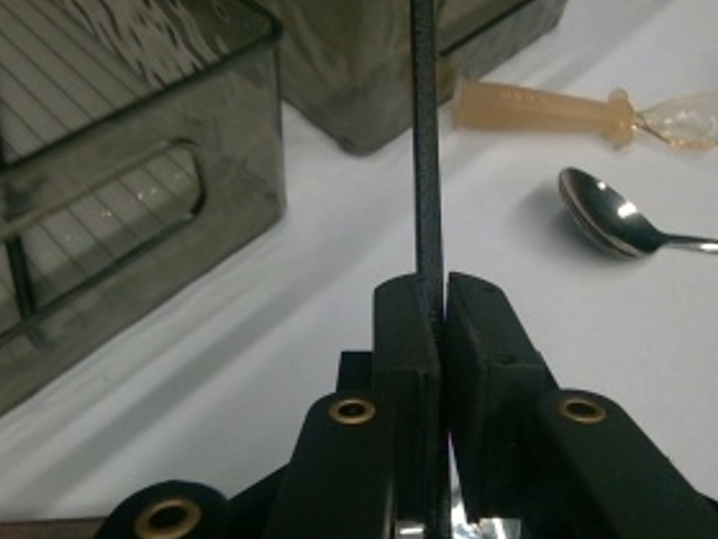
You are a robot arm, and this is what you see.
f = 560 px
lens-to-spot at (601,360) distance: 0.188m.
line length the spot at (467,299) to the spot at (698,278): 0.163m.
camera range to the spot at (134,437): 0.165m.
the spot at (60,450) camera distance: 0.162m.
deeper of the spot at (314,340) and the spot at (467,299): The spot at (314,340).
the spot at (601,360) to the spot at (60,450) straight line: 0.173m.
